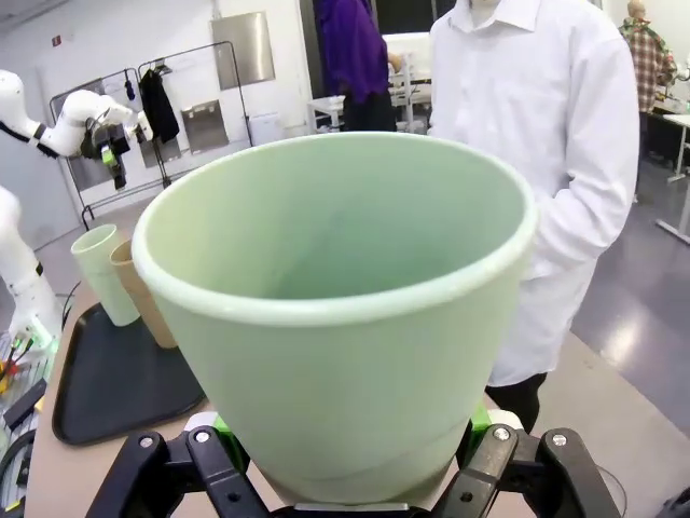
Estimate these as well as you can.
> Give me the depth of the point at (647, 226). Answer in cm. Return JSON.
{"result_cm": 241.4}
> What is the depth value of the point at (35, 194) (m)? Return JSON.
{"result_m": 3.108}
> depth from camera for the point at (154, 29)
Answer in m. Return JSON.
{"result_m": 3.027}
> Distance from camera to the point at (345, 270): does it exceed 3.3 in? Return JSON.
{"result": true}
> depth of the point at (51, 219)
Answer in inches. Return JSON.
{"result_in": 130.6}
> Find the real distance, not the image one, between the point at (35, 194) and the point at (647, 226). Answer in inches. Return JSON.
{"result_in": 223.7}
